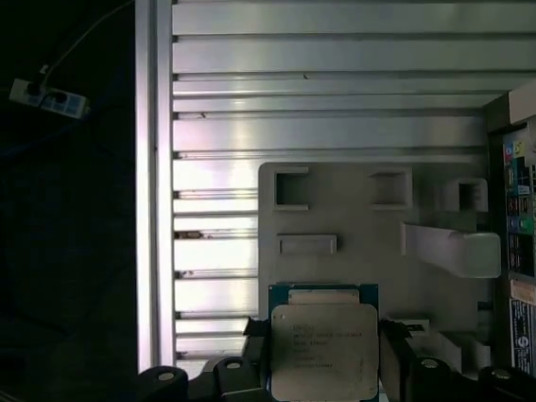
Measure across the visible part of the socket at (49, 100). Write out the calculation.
Physical size: about 7.4 cm
Edges: (47, 111), (53, 88)
Apparent size = sqrt((53 - 47)^2 + (111 - 88)^2) = 24 px
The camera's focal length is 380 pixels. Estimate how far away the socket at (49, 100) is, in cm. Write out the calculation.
Distance from the camera = focal length * physical size / apparent size = 380 * 7.4 / 24 = 117.2 cm
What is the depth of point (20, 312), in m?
1.160
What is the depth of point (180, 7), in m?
0.379
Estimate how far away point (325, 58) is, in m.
0.381
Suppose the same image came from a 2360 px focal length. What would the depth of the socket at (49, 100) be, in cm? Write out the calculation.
Distance from the camera = focal length * physical size / apparent size = 2360 * 7.4 / 24 = 727.7 cm
